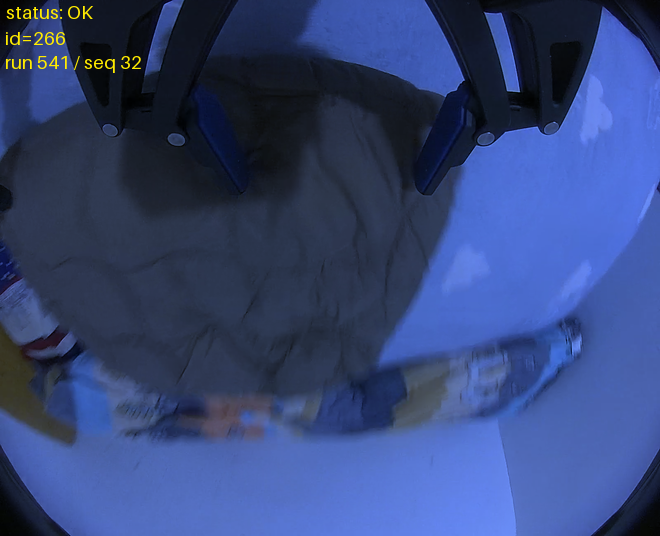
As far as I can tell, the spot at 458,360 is 480 millimetres from the camera.
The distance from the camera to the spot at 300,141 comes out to 110 millimetres.
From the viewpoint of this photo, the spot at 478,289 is 333 millimetres away.
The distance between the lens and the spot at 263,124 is 105 millimetres.
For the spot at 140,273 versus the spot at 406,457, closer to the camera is the spot at 140,273.
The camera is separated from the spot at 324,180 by 121 millimetres.
